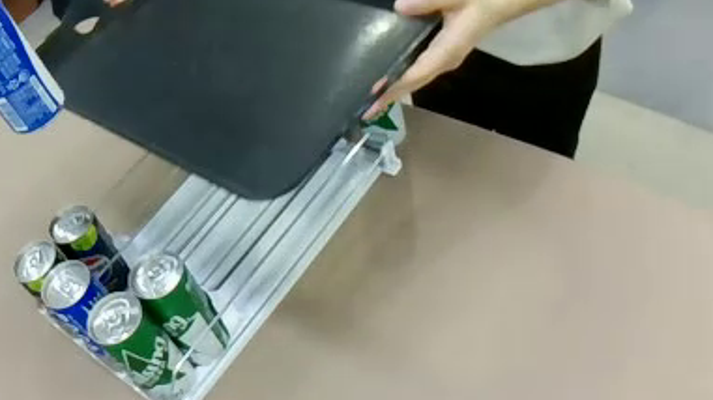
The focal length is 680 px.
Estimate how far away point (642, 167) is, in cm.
173.4
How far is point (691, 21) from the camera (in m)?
2.021
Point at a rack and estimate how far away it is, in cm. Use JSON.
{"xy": [244, 247], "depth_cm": 75.3}
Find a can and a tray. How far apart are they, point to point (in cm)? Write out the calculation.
Can: at (165, 285), depth ≈ 57.4 cm
Tray: at (240, 60), depth ≈ 62.7 cm
Offset in the image plane ≈ 21.5 cm
Depth offset = 62.7 - 57.4 = 5.3 cm
Distance = sqrt(offset in the image plane^2 + depth offset^2) = sqrt(21.5^2 + 5.3^2) = 22.1 cm
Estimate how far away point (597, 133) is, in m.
1.847
